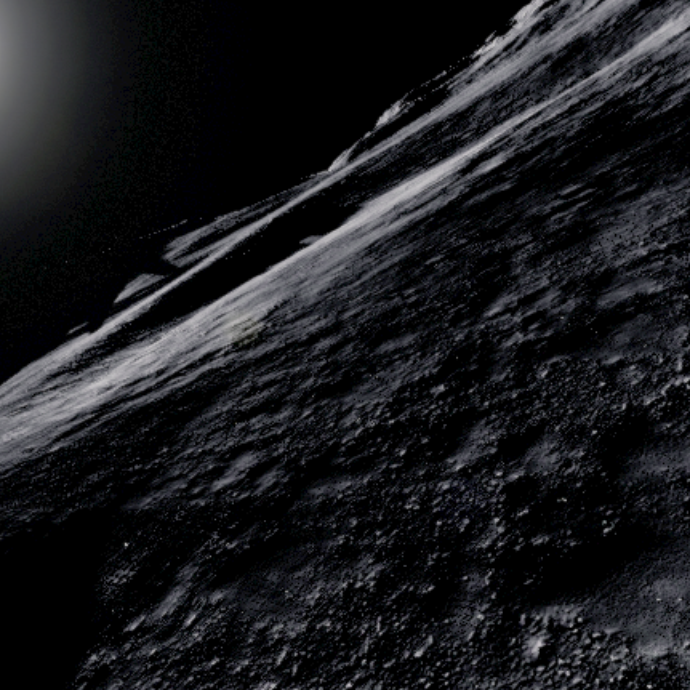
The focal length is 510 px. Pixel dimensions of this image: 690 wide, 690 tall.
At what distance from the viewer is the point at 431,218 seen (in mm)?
17738

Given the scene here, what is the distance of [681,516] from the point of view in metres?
4.66

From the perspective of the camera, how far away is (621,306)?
26.8 ft

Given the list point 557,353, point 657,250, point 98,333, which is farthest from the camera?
point 98,333

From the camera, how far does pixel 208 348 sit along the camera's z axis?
53.3ft

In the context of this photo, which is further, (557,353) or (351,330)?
(351,330)

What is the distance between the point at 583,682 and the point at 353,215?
32401 mm

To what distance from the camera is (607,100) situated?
69.0ft

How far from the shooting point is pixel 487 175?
764 inches

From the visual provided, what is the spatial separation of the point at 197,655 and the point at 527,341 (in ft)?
21.5

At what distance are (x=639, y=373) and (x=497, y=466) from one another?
2251mm

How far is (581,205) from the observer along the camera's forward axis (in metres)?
12.7

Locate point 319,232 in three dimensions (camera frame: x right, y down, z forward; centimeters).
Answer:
(-171, -707, 3413)

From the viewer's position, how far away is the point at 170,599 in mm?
6595

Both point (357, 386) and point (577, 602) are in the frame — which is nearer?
point (577, 602)

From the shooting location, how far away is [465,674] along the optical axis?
418cm

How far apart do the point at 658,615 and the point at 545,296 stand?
6407 millimetres

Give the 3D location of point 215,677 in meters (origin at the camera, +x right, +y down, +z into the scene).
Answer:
(-1.42, 3.62, 5.16)

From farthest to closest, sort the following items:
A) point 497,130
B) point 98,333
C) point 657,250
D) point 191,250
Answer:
point 191,250
point 497,130
point 98,333
point 657,250

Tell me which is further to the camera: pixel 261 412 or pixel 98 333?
pixel 98 333

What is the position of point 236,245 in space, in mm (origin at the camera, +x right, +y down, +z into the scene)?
(-8403, -7414, 40246)

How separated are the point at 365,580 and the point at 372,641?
738 mm

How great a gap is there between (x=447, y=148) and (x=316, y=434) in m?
37.8
